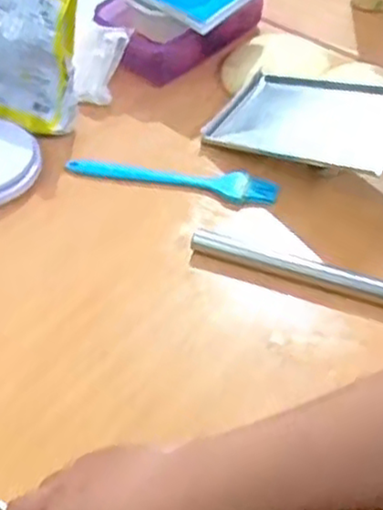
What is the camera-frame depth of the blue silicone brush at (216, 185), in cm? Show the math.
Edge pixels: (66, 170), (279, 187)
True size across the view: about 24.9 cm
Apparent size = sqrt((279 - 66)^2 + (187 - 170)^2) = 214 px
Focal length: about 720 px
Depth = focal length * true size / apparent size = 720 * 24.9 / 214 = 83.8 cm
